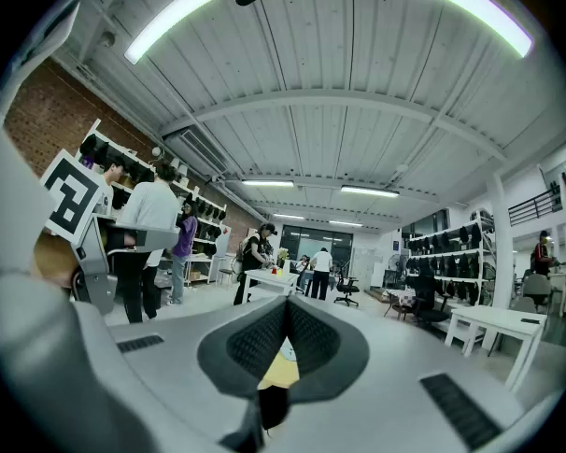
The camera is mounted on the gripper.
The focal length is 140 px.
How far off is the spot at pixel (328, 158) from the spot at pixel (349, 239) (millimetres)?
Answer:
3636 mm
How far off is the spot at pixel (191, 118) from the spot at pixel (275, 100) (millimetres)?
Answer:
1319 mm
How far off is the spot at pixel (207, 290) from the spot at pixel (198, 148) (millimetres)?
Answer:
2932 mm
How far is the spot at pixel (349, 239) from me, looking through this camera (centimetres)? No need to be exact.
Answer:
511 cm
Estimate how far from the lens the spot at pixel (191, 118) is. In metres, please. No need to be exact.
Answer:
1.61 m
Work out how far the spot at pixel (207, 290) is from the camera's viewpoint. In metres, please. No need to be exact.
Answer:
2.71 m
